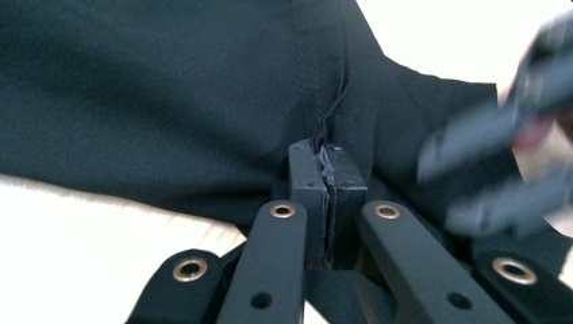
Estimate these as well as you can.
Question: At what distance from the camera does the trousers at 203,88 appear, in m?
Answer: 0.130 meters

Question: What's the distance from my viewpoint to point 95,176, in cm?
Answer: 9.6 centimeters

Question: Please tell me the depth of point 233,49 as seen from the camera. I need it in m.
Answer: 0.137 meters

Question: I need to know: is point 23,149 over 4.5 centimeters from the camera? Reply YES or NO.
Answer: YES

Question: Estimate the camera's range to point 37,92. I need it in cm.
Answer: 9.8 centimeters

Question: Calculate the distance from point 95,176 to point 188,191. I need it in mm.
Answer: 30 millimeters

